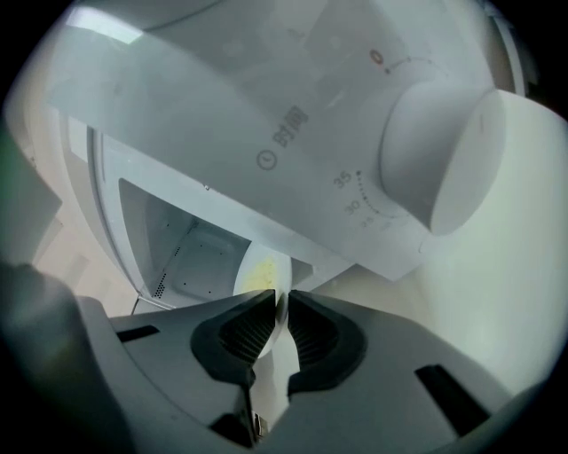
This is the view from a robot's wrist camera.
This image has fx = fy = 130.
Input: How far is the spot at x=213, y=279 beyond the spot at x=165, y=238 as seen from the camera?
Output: 3.3 inches
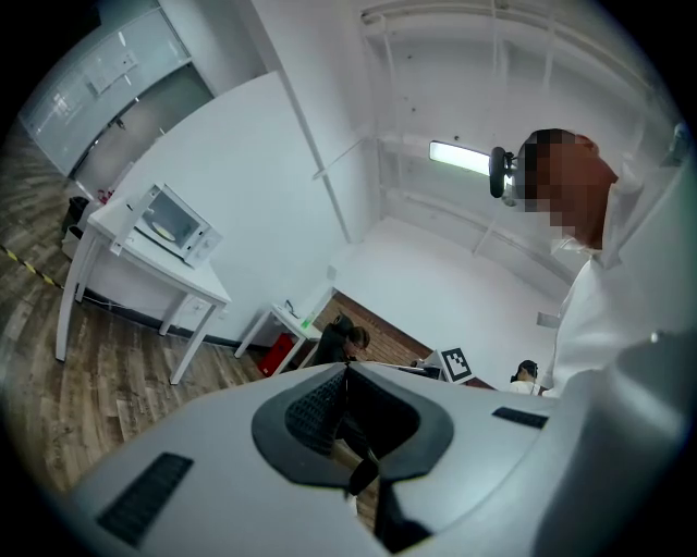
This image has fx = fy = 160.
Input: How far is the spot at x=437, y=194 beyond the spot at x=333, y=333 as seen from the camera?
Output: 29.1 inches
